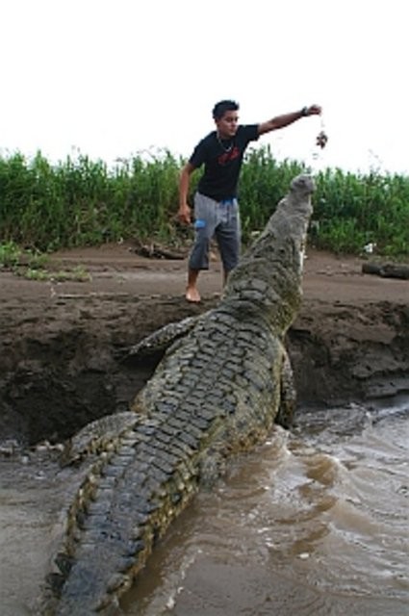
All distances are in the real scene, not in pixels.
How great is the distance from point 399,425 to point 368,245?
19.0 feet

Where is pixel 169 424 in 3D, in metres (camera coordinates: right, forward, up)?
(-0.17, 4.12, -0.59)

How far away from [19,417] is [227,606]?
2.48 m

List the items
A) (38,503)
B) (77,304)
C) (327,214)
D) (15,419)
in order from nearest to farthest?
1. (38,503)
2. (15,419)
3. (77,304)
4. (327,214)

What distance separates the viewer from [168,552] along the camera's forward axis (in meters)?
3.56

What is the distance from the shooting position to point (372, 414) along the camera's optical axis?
586 centimetres

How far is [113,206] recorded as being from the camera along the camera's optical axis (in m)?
10.9

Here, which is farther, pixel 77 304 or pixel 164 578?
pixel 77 304

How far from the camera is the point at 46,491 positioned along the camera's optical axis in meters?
4.34

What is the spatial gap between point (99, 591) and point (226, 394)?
6.11 feet

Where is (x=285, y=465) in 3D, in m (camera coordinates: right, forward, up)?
(0.46, 4.66, -0.90)

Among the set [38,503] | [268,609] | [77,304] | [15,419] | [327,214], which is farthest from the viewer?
[327,214]

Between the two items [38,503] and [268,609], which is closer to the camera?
[268,609]

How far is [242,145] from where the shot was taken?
6.57m

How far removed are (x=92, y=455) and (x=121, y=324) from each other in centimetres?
161

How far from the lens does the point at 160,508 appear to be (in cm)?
358

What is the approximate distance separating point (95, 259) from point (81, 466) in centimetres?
528

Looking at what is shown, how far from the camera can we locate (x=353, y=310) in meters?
6.59

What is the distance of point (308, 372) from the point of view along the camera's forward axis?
6.02 meters

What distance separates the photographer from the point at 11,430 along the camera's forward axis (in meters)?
5.18

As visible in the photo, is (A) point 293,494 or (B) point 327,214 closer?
(A) point 293,494

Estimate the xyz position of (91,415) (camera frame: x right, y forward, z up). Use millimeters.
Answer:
(-740, 5367, -706)

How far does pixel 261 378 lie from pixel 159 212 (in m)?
6.17
